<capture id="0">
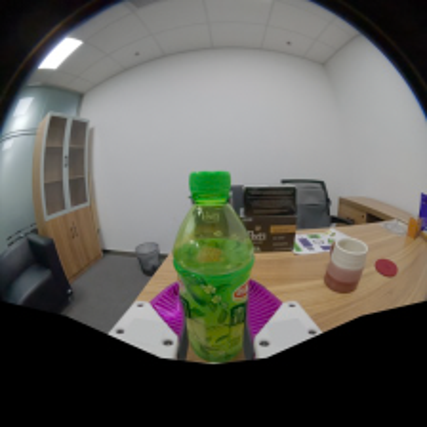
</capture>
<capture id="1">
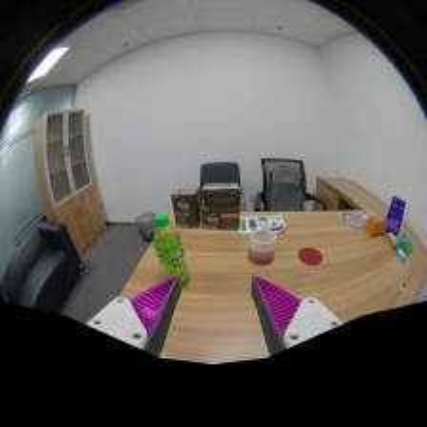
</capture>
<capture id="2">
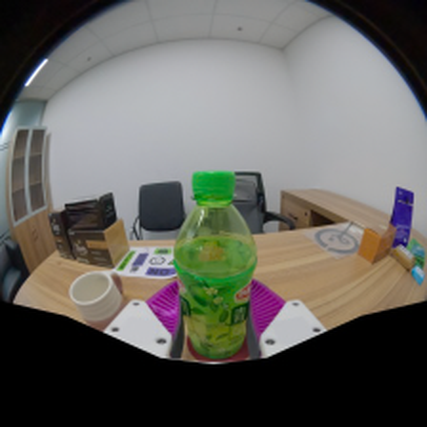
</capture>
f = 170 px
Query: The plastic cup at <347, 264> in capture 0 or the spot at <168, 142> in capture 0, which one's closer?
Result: plastic cup at <347, 264> in capture 0
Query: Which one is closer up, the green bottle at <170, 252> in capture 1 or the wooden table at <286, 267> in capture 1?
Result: green bottle
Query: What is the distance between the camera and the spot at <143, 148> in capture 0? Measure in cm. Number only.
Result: 160.0
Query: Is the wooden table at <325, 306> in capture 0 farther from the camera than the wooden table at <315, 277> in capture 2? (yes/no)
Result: no
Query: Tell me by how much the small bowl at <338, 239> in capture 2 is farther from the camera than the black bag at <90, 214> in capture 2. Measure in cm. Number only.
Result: 10.1
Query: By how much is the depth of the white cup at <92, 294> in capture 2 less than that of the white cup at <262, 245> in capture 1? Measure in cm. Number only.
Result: 25.6
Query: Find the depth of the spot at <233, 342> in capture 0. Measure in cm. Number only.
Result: 10.5
